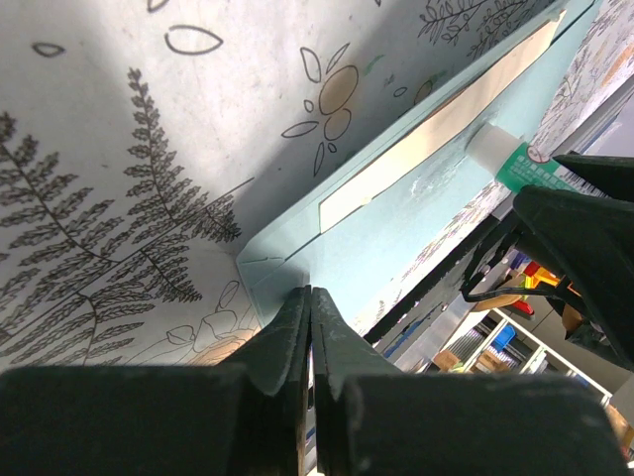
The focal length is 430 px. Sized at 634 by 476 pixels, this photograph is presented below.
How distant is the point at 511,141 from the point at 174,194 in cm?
14.8

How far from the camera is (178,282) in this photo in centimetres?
9.7

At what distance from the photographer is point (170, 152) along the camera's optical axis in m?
0.07

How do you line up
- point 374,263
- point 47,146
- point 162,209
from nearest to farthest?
1. point 47,146
2. point 162,209
3. point 374,263

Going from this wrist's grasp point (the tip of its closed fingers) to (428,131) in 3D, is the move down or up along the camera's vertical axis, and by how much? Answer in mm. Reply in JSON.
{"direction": "up", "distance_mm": 55}

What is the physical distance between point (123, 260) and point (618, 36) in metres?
0.35

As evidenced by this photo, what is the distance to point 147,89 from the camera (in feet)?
0.21

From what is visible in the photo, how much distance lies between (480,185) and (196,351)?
0.614ft

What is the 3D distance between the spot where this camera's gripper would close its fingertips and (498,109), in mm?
115

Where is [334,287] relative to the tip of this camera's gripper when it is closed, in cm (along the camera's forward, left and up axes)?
(2.1, -1.0, 0.1)

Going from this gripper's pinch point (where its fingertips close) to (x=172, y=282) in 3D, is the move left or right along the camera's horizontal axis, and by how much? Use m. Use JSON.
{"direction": "left", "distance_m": 0.029}

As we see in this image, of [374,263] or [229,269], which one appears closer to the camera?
[229,269]

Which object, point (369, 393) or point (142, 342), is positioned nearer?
point (369, 393)

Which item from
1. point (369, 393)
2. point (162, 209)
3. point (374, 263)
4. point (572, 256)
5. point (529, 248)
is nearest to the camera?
point (369, 393)

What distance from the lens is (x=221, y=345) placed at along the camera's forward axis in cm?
13.1

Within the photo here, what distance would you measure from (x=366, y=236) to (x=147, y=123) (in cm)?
10.7

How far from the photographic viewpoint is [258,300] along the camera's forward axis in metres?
0.13

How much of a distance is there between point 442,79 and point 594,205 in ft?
0.24

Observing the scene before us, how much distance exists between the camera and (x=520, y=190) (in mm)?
173

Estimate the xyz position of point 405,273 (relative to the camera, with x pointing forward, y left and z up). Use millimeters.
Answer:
(250, -52, -21)

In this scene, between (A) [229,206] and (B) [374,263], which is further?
(B) [374,263]

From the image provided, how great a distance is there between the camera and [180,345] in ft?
0.37

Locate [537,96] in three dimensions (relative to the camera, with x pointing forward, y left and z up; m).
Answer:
(0.216, -0.112, 0.072)

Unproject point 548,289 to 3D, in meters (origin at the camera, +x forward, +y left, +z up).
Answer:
(0.440, -0.240, -0.053)

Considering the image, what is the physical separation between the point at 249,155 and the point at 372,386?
2.55 inches

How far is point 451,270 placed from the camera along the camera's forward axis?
14.08 inches

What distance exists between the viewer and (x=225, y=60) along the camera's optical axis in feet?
0.23
